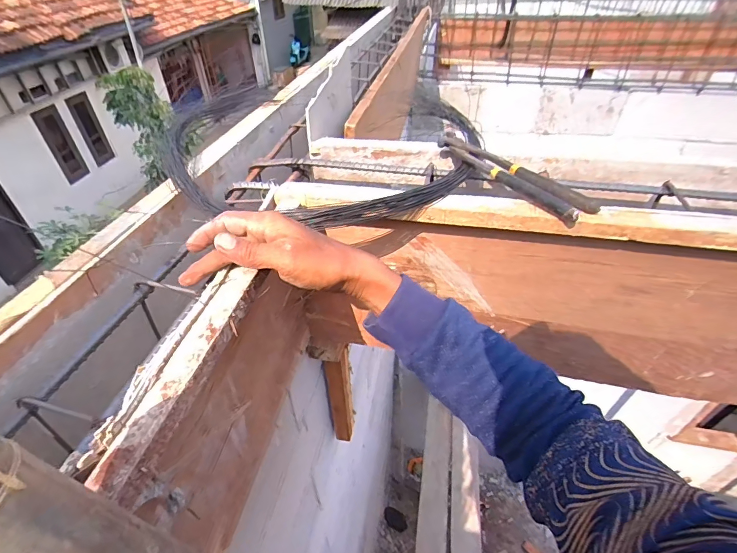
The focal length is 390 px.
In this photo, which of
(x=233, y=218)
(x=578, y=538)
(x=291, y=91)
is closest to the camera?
(x=578, y=538)

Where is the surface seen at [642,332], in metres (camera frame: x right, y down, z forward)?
(0.371, 0.076, 0.541)

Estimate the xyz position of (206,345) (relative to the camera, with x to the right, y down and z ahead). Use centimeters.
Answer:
(-13.1, 5.6, 31.1)

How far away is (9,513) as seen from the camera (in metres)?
0.15

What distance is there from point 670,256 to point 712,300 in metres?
0.11

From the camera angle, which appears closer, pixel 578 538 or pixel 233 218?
pixel 578 538

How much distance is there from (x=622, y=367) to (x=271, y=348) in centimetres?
50.5

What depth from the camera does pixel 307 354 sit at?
68.5 centimetres

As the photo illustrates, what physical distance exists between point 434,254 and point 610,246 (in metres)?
0.20

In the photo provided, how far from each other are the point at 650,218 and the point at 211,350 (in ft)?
1.49

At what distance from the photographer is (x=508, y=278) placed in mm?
521

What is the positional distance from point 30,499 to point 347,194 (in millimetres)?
381

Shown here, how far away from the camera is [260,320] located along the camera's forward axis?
47.1cm

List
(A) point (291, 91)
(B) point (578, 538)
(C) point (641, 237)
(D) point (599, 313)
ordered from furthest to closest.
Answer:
(A) point (291, 91), (D) point (599, 313), (C) point (641, 237), (B) point (578, 538)

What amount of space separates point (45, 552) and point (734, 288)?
25.72 inches

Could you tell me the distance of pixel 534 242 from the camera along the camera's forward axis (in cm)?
46.5

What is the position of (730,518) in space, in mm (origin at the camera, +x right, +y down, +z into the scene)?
(206, 138, 227)

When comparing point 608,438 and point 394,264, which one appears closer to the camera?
point 608,438

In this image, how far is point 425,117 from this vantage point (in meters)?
1.69

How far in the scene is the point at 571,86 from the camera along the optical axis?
5.179ft

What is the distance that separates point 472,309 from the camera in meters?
0.56

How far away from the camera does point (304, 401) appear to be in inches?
28.81

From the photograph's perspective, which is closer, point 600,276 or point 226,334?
point 226,334
